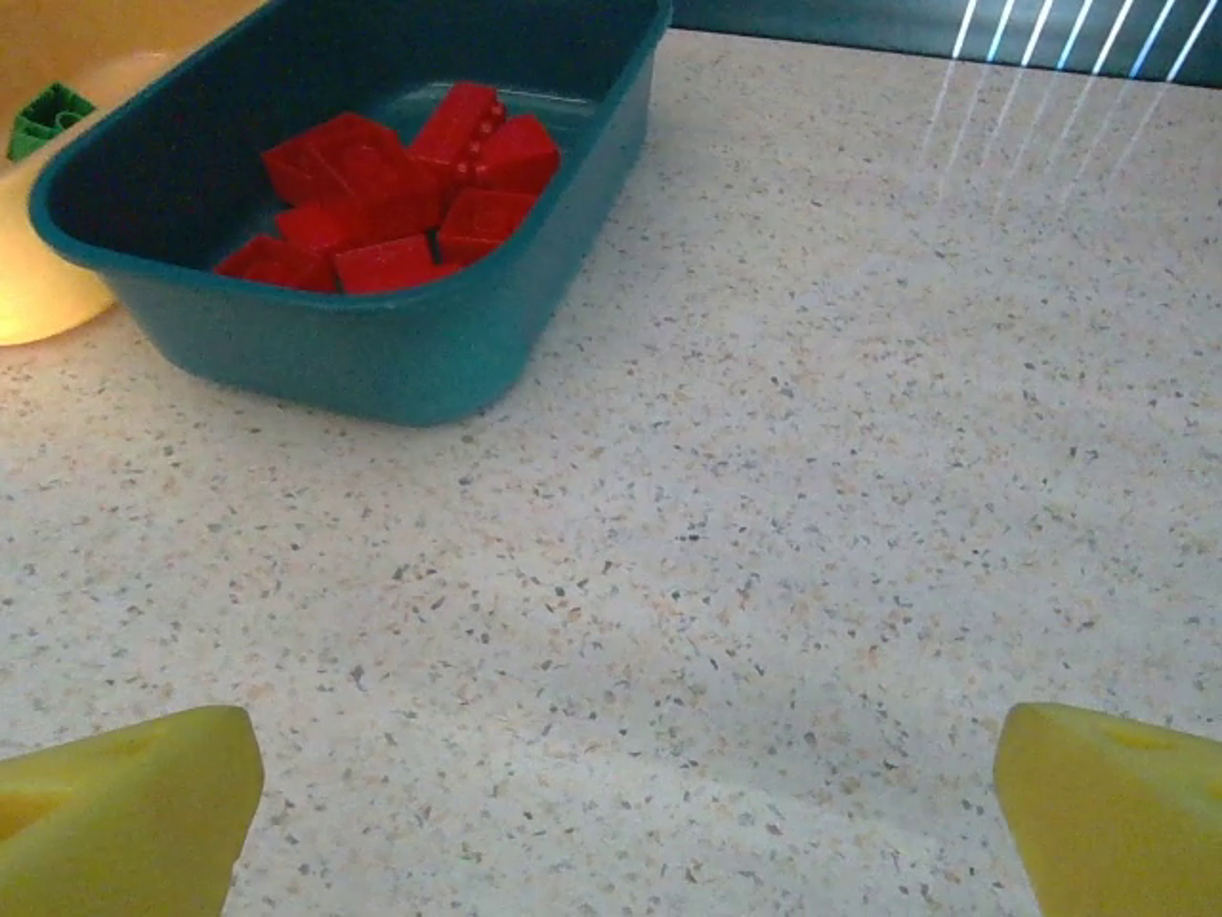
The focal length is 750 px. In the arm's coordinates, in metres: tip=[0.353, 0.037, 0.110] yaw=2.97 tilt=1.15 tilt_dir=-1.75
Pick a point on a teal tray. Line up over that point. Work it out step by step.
Teal tray: at (363, 354)
Where the gripper would land: (620, 893)
Gap right in the picture ≈ -0.073 m
Gap up in the picture ≈ 0.127 m
Picture right, in the arm's axes = (cos(yaw), sin(yaw)) = (cos(2.97), sin(2.97)) = (-0.985, 0.171)
Picture up, in the arm's axes = (-sin(yaw), cos(yaw)) = (-0.171, -0.985)
Move = gap right * picture right + gap up * picture up = -0.073 * (-0.985, 0.171) + 0.127 * (-0.171, -0.985) = (0.050, -0.138) m
New position = tip + move = (0.353, 0.037) + (0.050, -0.138) = (0.403, -0.101) m
Length of the move = sqrt(0.050^2 + (-0.138)^2) = 0.147 m
Lined up already (within 0.02 m)? 0.147 >= 0.02, so no
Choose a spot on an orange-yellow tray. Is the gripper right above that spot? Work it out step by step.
Orange-yellow tray: at (48, 287)
Where the gripper would land: (620, 893)
Gap right in the picture ≈ -0.201 m
Gap up in the picture ≈ 0.181 m
Picture right, in the arm's axes = (cos(yaw), sin(yaw)) = (cos(2.97), sin(2.97)) = (-0.985, 0.171)
Picture up, in the arm's axes = (-sin(yaw), cos(yaw)) = (-0.171, -0.985)
Move = gap right * picture right + gap up * picture up = -0.201 * (-0.985, 0.171) + 0.181 * (-0.171, -0.985) = (0.167, -0.213) m
New position = tip + move = (0.353, 0.037) + (0.167, -0.213) = (0.520, -0.176) m
Length of the move = sqrt(0.167^2 + (-0.213)^2) = 0.271 m
Lined up (within 0.02 m)? 0.271 >= 0.02, so no
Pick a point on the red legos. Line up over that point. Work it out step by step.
Red legos: at (392, 191)
Where the gripper would land: (620, 893)
Gap right in the picture ≈ -0.084 m
Gap up in the picture ≈ 0.221 m
Picture right, in the arm's axes = (cos(yaw), sin(yaw)) = (cos(2.97), sin(2.97)) = (-0.985, 0.171)
Picture up, in the arm's axes = (-sin(yaw), cos(yaw)) = (-0.171, -0.985)
Move = gap right * picture right + gap up * picture up = -0.084 * (-0.985, 0.171) + 0.221 * (-0.171, -0.985) = (0.045, -0.232) m
New position = tip + move = (0.353, 0.037) + (0.045, -0.232) = (0.398, -0.195) m
Length of the move = sqrt(0.045^2 + (-0.232)^2) = 0.236 m
Lined up already (within 0.02 m)? 0.236 >= 0.02, so no
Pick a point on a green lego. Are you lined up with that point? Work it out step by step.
Green lego: at (48, 115)
Where the gripper would land: (620, 893)
Gap right in the picture ≈ -0.254 m
Gap up in the picture ≈ 0.298 m
Picture right, in the arm's axes = (cos(yaw), sin(yaw)) = (cos(2.97), sin(2.97)) = (-0.985, 0.171)
Picture up, in the arm's axes = (-sin(yaw), cos(yaw)) = (-0.171, -0.985)
Move = gap right * picture right + gap up * picture up = -0.254 * (-0.985, 0.171) + 0.298 * (-0.171, -0.985) = (0.199, -0.337) m
New position = tip + move = (0.353, 0.037) + (0.199, -0.337) = (0.552, -0.300) m
Length of the move = sqrt(0.199^2 + (-0.337)^2) = 0.391 m
Lined up (within 0.02 m)? 0.391 >= 0.02, so no
